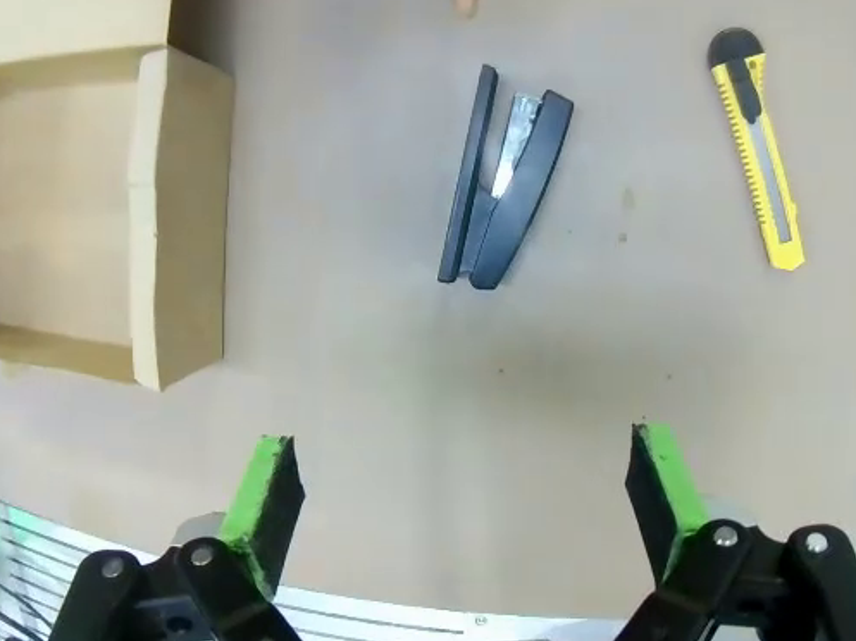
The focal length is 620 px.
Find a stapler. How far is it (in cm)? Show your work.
Location: (502, 178)
Edge pixels: (477, 288), (526, 95)
Span in the image = sqrt((526 - 477)^2 + (288 - 95)^2) = 199 px
Actual span: about 10.9 cm
Depth = focal length * actual span / span in the image = 620 * 10.9 / 199 = 34.0 cm
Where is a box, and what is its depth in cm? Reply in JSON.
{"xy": [178, 221], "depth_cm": 31.8}
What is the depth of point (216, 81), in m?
0.340
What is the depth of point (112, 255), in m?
0.390
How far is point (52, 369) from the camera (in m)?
0.315
